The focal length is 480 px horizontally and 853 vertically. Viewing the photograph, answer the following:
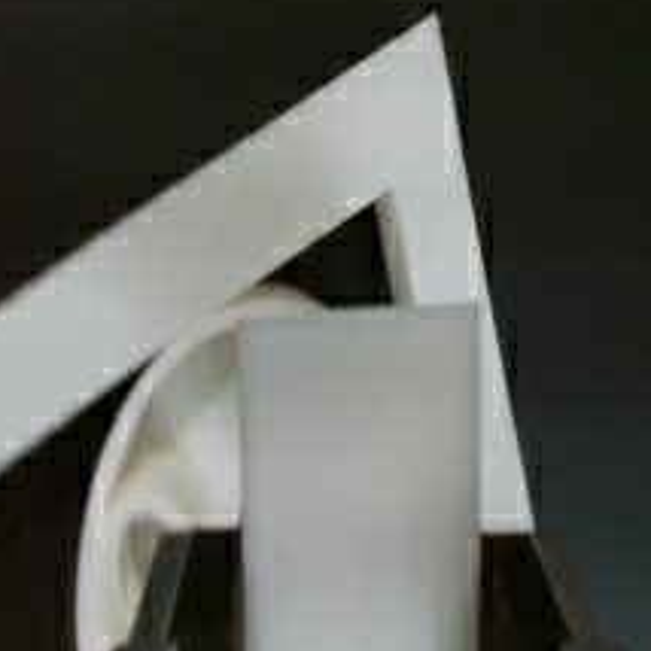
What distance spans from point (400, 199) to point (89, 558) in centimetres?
10.0

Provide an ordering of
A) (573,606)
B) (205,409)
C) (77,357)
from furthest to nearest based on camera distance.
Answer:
(205,409) → (77,357) → (573,606)

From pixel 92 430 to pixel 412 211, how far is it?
0.108 m

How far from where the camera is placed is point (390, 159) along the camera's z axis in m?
0.128

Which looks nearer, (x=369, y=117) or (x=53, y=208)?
(x=369, y=117)

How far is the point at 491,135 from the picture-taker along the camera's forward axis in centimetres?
16.1

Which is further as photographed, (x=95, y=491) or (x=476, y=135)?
(x=476, y=135)

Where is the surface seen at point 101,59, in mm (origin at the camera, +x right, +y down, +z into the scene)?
(-68, -45, 146)

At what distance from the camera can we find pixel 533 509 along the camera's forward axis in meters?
0.173

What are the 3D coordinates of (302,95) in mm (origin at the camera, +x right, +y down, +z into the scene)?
(-7, -41, 153)

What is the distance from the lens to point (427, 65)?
0.127 meters

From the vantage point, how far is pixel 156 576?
3.15 inches

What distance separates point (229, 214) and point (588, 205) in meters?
0.123

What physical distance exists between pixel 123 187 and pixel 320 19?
6.8 cm

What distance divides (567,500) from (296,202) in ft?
0.390

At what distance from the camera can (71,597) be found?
0.159m

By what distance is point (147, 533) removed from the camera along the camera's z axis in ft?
0.491

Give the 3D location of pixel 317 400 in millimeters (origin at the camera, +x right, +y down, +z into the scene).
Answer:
(-1, 7, 75)

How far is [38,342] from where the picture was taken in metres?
0.123

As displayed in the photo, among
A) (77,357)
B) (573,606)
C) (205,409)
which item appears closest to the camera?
(573,606)

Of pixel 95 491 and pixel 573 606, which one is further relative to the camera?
pixel 95 491

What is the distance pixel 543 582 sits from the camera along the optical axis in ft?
0.256

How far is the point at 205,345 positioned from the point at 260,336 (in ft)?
0.207
